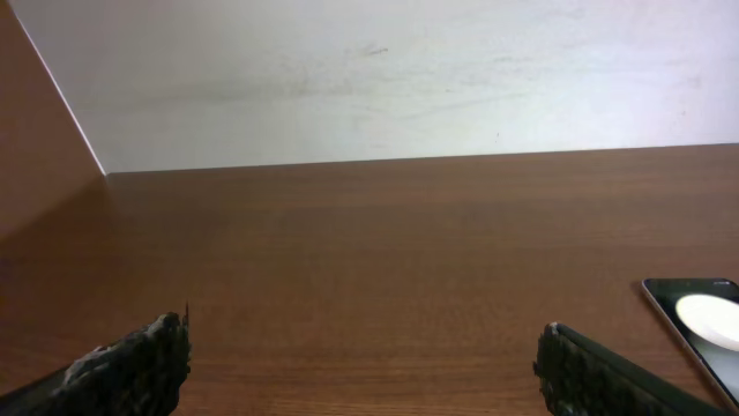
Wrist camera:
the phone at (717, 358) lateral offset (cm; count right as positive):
24.7
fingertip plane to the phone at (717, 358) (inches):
4.7
